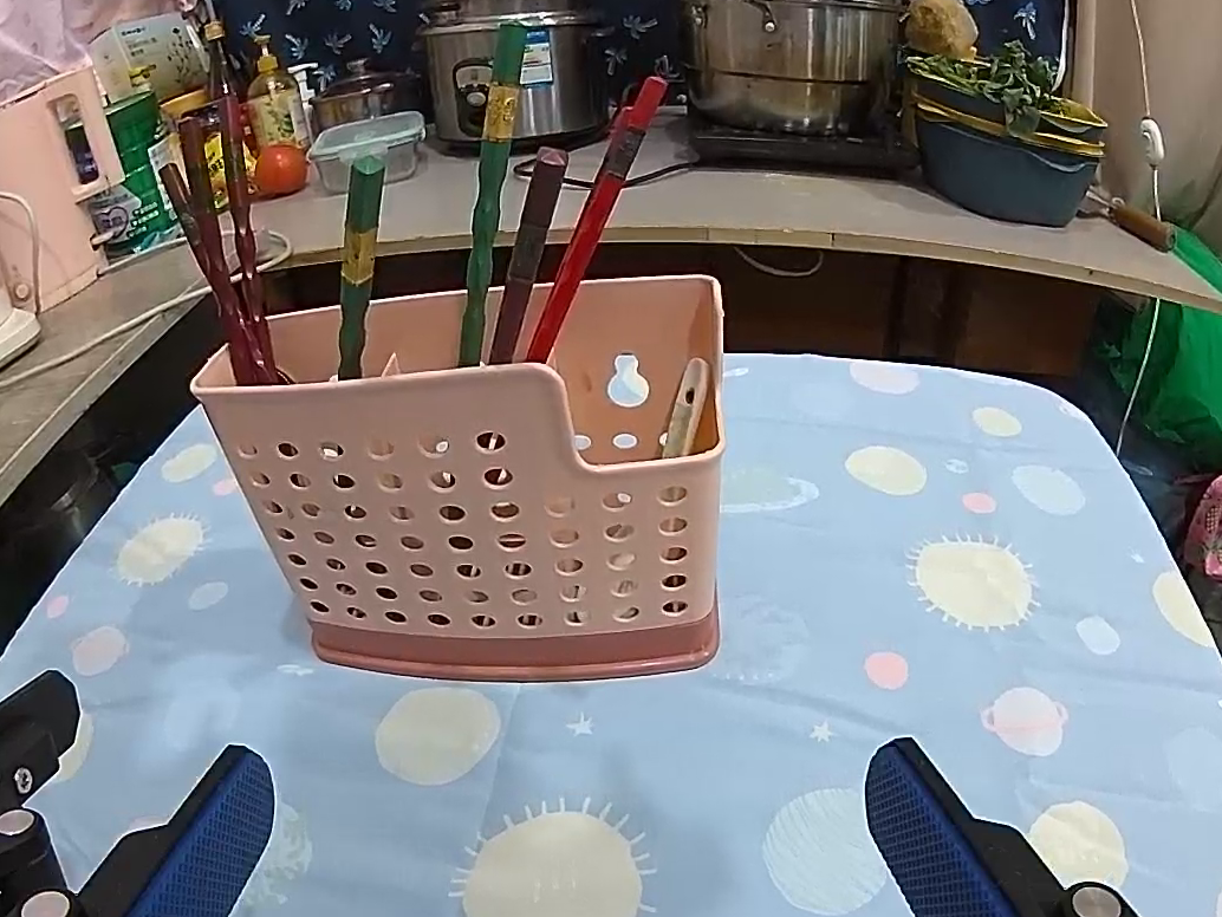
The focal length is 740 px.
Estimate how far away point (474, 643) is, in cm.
30.2
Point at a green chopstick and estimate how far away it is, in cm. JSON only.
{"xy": [364, 179], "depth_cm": 15.9}
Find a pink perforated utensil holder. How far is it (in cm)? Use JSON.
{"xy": [449, 520], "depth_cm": 25.7}
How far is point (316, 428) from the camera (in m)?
0.23
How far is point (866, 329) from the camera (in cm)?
77.7
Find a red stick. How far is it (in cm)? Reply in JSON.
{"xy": [626, 136], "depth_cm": 22.0}
